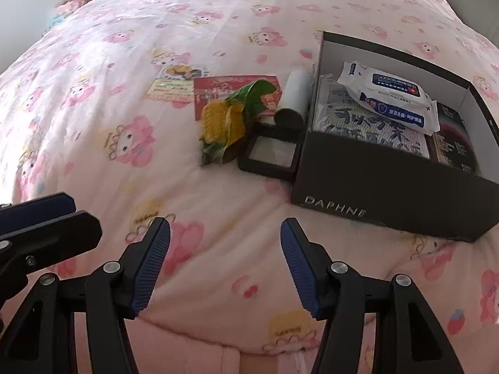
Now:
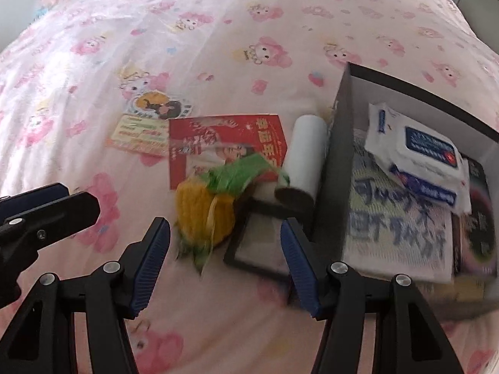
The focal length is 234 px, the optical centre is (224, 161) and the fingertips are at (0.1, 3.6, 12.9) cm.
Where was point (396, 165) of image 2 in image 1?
[364, 94]
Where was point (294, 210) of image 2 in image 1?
[287, 127]
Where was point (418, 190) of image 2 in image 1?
[387, 112]
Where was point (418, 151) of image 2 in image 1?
[383, 85]
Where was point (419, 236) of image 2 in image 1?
[394, 146]
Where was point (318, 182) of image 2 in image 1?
[305, 111]
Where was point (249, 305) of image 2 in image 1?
[259, 194]
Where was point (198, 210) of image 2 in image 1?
[218, 117]
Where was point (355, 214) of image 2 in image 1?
[336, 128]
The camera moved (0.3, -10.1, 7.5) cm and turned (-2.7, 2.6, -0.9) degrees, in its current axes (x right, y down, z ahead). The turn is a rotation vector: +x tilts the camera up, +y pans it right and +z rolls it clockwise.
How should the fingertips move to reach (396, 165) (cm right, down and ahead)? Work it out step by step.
Match in image 1: (364, 94)
Lens distortion: too large to triangulate
Estimated depth ≈ 18.5 cm
Right of the camera ≈ 16.9 cm
Down from the camera ≈ 0.4 cm
From the fingertips = (right, down, depth) - fingertips = (16.9, 0.4, 18.5) - (0.1, 3.6, 12.9) = (16.8, -3.2, 5.6) cm
If I closed now, would that point be between the fingertips? no
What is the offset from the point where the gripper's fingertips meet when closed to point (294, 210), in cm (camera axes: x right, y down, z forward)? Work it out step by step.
Match in image 1: (287, 127)
Lens distortion: small
Corrected for the turn = (287, 127) rotated by (2.7, -2.6, 0.9) degrees = (277, 117)
Disparity in y = 117 - 210 = -93 px
Pixels from centre = 117 - 161 = -44 px
Depth = (focal length · move down - pixels from centre · move ahead) / disparity = (234 · (-10.1) - (-44) · 7.5) / (-93) = (-2363.4 - (-330)) / (-93) = -2033.4 / (-93) = 21.9 cm
Right of the camera ≈ 6.9 cm
Down from the camera ≈ 4.8 cm
From the fingertips = (right, down, depth) - fingertips = (6.9, 4.8, 21.9) - (0.1, 3.6, 12.9) = (6.8, 1.2, 9.0) cm
If I closed now, would that point be between the fingertips? no
